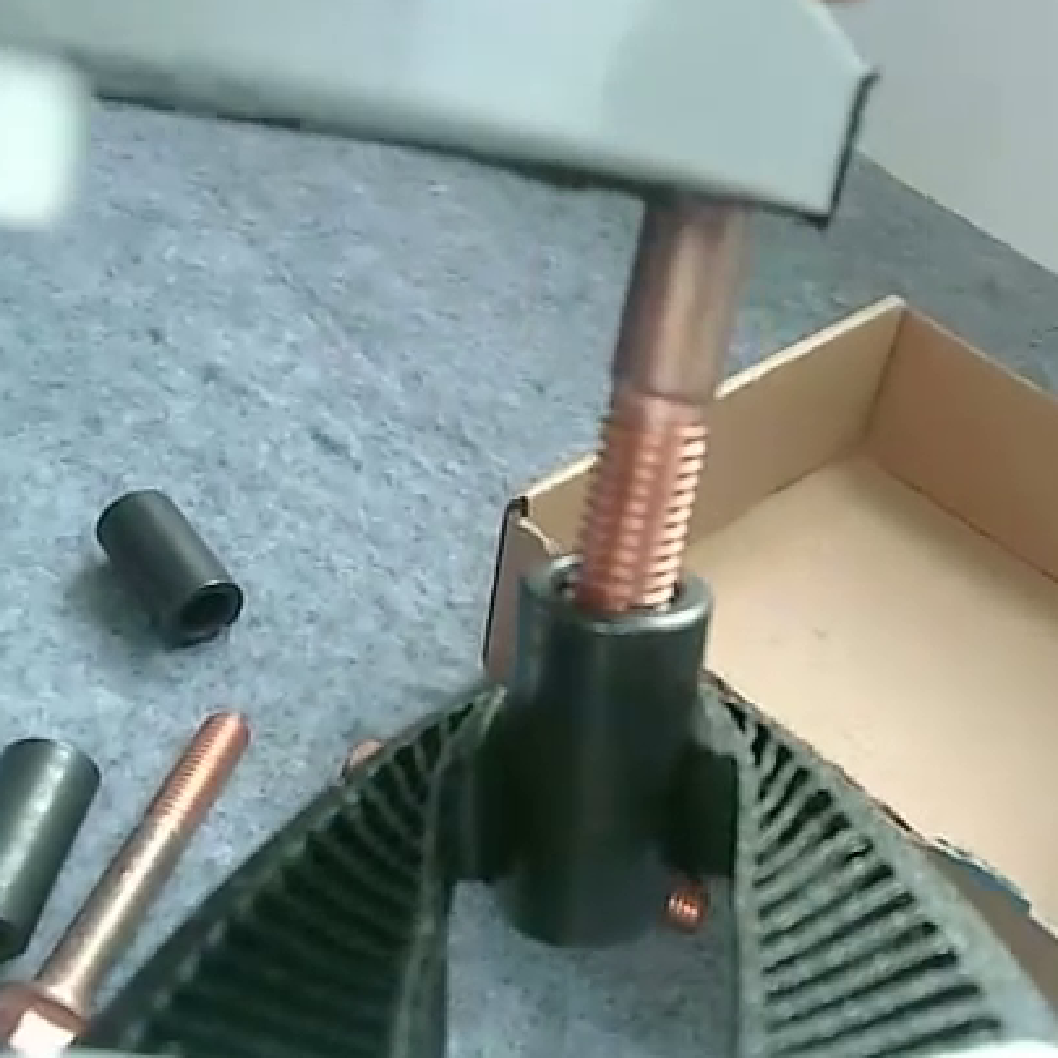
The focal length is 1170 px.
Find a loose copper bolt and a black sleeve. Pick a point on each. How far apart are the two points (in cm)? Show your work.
Loose copper bolt: pixel (124, 881), depth ≈ 20.1 cm
Black sleeve: pixel (594, 743), depth ≈ 10.7 cm
Gap in the image plane ≈ 9.6 cm
Depth gap = 20.1 − 10.7 = 9.4 cm
Straight-line distance = √(gap in the image plane² + depth gap²) = √(9.6² + 9.4²) = 13.4 cm
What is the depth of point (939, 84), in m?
0.508
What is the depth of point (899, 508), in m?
0.343
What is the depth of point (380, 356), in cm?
34.7
